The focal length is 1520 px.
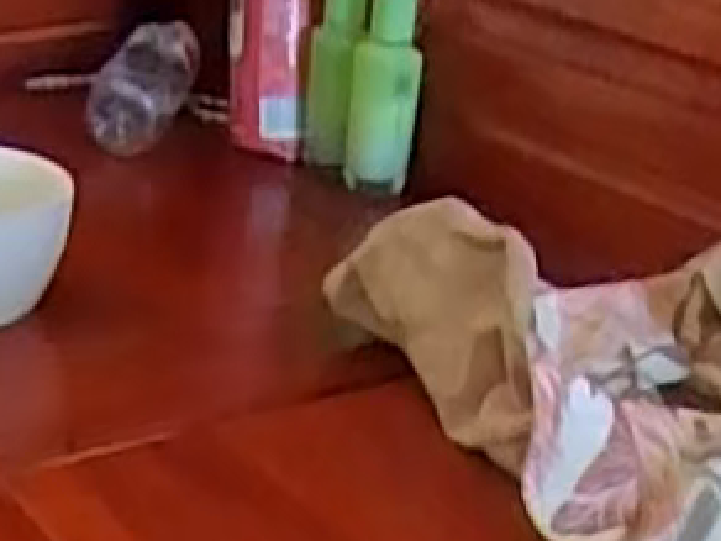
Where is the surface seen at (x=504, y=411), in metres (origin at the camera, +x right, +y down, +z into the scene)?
(0.070, 0.069, 0.751)

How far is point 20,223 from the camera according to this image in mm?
776

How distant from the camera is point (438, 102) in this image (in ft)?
3.65

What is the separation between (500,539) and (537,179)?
1.298 feet

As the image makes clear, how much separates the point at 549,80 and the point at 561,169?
5.9cm

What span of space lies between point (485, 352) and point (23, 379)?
25.1cm

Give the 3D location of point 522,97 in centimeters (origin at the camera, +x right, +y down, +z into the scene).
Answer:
(10.9, -11.6, 102.9)

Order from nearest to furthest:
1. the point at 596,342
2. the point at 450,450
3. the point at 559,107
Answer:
the point at 450,450
the point at 596,342
the point at 559,107

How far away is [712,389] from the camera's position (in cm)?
85.5

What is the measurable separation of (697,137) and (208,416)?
347mm

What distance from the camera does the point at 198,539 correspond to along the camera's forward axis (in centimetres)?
69.0

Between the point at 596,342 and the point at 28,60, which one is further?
the point at 28,60

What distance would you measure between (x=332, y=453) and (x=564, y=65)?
1.188 feet

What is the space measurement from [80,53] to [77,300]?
47.4 centimetres

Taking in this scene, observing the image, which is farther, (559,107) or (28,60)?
(28,60)

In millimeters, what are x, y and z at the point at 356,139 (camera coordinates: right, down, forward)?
(-3, -99, 1153)

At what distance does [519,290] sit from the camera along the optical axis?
2.392ft

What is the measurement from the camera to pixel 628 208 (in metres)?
0.97

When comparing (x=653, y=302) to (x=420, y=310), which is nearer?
(x=420, y=310)

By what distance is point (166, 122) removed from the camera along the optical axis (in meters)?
1.19

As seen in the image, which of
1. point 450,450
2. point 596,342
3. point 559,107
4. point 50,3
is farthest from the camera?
point 50,3

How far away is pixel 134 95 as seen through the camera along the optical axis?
46.68 inches

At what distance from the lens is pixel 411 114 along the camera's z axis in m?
1.14
